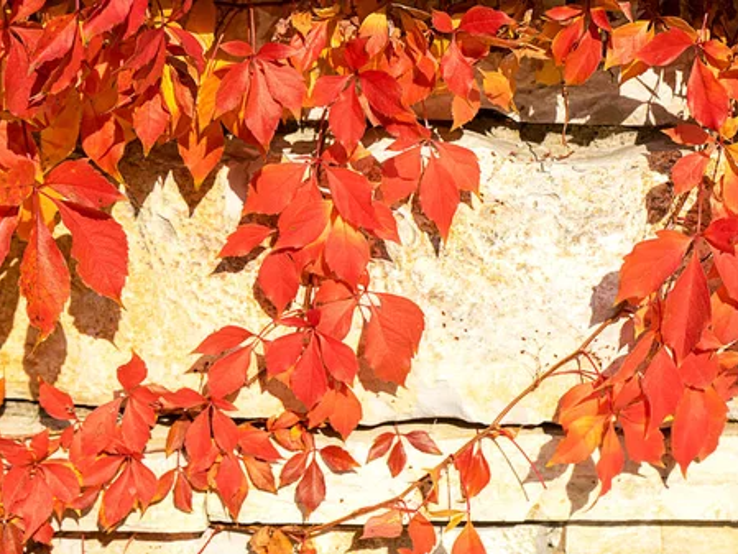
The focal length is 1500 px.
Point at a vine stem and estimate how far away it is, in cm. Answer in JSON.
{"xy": [475, 438], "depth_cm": 110.5}
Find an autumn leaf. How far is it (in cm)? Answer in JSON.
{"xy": [43, 280], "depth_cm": 100.9}
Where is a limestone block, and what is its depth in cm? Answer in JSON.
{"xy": [572, 492], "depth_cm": 111.6}
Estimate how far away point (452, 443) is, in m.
1.109
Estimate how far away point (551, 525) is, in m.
1.135
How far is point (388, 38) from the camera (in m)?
1.018
